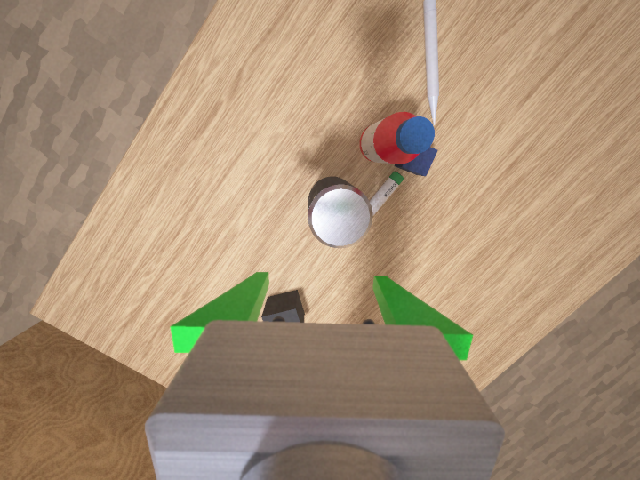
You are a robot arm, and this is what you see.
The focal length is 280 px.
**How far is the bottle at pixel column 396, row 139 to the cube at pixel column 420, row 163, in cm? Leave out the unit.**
12.0

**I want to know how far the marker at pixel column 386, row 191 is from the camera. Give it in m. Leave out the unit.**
0.375

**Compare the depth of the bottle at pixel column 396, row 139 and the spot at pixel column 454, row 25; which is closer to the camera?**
bottle at pixel column 396, row 139

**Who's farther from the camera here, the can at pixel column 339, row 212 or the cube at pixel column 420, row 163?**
cube

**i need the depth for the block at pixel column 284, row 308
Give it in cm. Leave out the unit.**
38.7

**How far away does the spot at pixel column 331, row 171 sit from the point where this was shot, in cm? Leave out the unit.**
38.2

